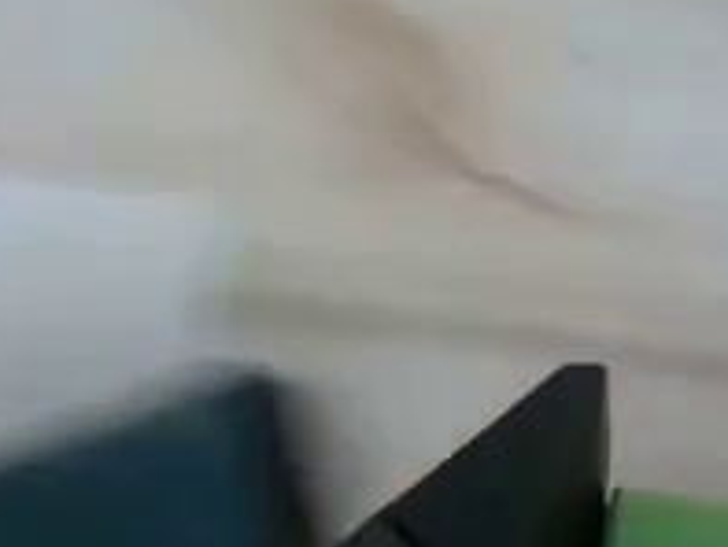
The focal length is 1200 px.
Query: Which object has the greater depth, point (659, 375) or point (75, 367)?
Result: point (75, 367)
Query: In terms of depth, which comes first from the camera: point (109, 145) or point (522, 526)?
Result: point (522, 526)
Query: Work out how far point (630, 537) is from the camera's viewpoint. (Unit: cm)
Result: ~8.0cm
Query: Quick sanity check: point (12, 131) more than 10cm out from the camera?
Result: yes
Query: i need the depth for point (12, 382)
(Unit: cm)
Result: ~22.0cm
